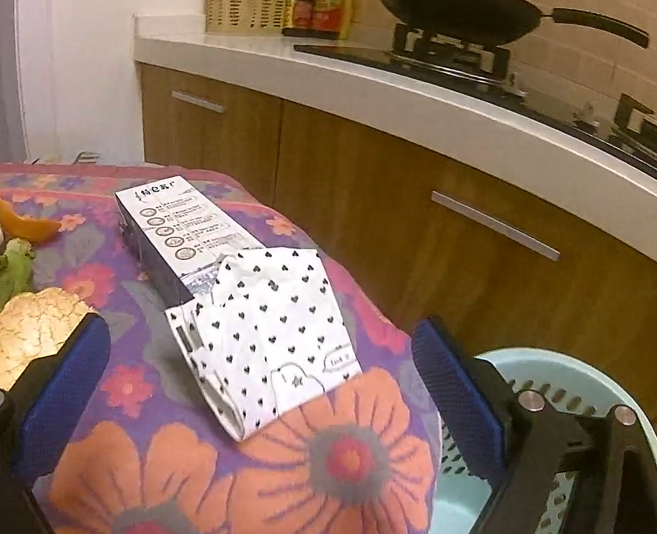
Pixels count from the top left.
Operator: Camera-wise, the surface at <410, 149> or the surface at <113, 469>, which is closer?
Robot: The surface at <113, 469>
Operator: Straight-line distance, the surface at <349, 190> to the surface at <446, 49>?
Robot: 13.5 in
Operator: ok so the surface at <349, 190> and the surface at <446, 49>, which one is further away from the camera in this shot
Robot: The surface at <446, 49>
